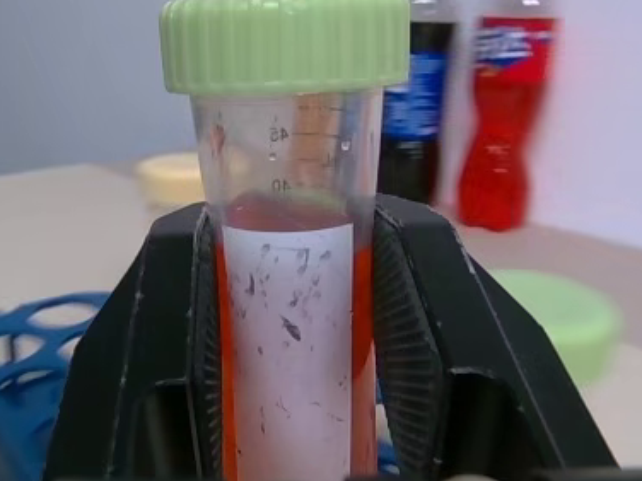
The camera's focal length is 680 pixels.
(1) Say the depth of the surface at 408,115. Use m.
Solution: It's 0.619 m away.
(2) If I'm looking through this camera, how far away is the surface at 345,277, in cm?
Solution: 9.1 cm or so.
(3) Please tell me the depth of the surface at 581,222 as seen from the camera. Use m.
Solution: 0.603 m.
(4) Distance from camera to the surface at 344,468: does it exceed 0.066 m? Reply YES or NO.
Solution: YES
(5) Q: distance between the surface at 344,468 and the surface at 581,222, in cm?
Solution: The distance is about 54.8 cm.
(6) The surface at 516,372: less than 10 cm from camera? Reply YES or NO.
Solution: YES
